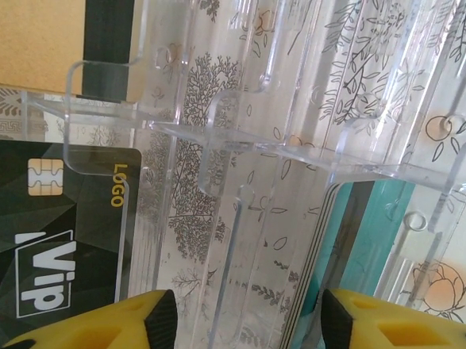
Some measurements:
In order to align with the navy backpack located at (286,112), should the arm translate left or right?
No navy backpack visible.
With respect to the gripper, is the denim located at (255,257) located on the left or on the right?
Denim not visible.
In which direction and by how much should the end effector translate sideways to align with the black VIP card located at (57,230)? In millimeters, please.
left by 59
